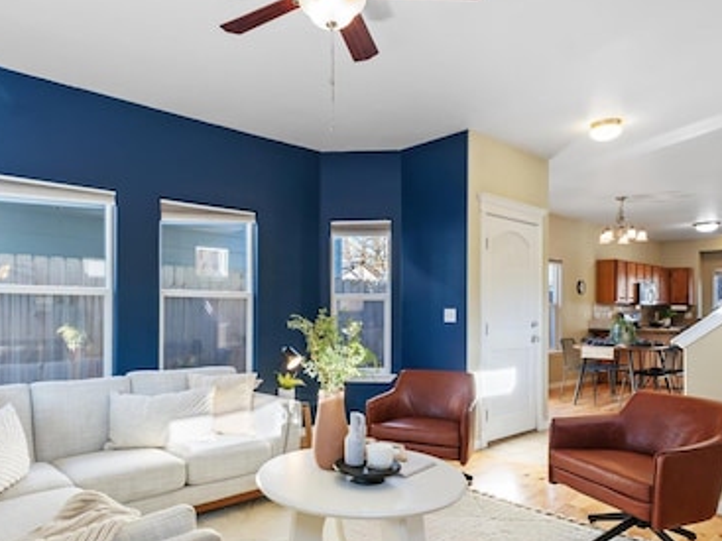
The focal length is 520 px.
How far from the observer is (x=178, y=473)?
8.89 ft

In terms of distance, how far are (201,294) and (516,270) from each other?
2.97m

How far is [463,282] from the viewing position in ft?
15.3

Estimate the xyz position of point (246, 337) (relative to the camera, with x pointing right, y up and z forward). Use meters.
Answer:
(-1.05, -0.63, 4.61)

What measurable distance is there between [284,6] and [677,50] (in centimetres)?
256

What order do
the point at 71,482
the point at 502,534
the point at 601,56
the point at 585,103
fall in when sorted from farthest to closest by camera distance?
1. the point at 585,103
2. the point at 601,56
3. the point at 502,534
4. the point at 71,482

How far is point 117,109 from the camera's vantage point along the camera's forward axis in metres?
3.96

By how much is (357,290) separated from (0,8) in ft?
11.3

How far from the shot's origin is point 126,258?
12.8 feet

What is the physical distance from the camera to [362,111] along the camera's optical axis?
4.31 meters

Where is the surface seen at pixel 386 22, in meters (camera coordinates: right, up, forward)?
(0.12, 1.34, 3.05)

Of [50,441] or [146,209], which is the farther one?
[146,209]

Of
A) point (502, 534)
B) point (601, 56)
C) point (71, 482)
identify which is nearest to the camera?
point (71, 482)

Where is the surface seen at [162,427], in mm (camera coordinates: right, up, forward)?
(-1208, -958, 2960)

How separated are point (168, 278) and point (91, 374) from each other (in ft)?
3.17

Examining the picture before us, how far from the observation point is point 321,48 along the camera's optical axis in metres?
3.30

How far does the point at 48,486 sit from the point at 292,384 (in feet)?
6.76

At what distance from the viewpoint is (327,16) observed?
6.97ft

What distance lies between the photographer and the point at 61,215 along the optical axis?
145 inches

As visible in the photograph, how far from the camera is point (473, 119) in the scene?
452cm

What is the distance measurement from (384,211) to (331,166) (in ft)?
2.29

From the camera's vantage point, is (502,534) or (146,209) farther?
(146,209)

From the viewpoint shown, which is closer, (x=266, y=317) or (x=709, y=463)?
(x=709, y=463)
